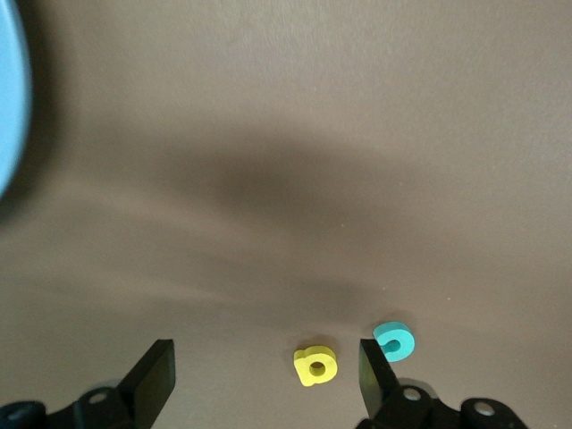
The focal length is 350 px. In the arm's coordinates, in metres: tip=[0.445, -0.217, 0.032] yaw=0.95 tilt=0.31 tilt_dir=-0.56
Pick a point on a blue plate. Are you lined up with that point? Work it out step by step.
Blue plate: at (12, 120)
Where the gripper would land: (269, 297)
Gap right in the image ≈ -0.099 m
Gap up in the image ≈ 0.105 m
Image right, in the arm's axes = (cos(yaw), sin(yaw)) = (cos(0.95), sin(0.95)) = (0.582, 0.813)
Image up, in the arm's axes = (-sin(yaw), cos(yaw)) = (-0.813, 0.582)
Move = gap right × image right + gap up × image up = -0.099 × (0.582, 0.813) + 0.105 × (-0.813, 0.582) = (-0.143, -0.019) m
Target = tip + move = (0.445, -0.217) + (-0.143, -0.019) = (0.302, -0.236) m
Length of the move = √((-0.143)² + (-0.019)²) = 0.144 m
Lined up (within 0.02 m)? 0.144 ≥ 0.02, so no
